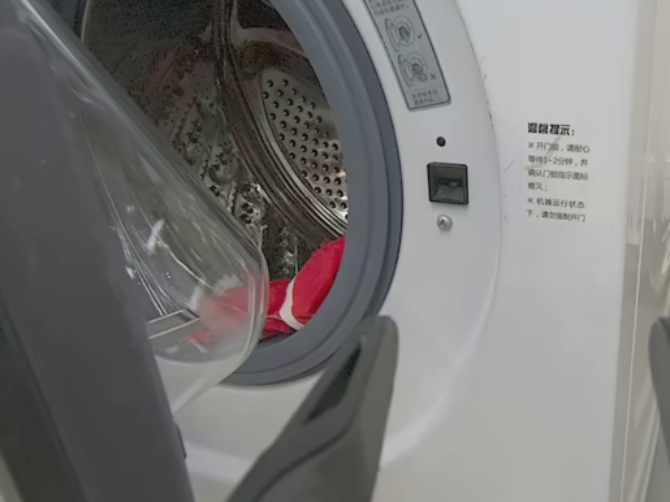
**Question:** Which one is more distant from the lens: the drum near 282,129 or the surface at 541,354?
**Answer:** The drum near 282,129 is further.

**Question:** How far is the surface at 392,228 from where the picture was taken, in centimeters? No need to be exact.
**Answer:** 37 cm from the camera.

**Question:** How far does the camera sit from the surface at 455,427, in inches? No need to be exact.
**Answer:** Close to 15 in.

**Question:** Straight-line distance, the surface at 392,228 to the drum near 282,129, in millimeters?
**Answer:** It's about 515 mm.

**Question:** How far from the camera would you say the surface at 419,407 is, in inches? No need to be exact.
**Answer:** Approximately 16 in.

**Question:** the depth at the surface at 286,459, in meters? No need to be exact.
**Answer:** Somewhere near 0.08 m.

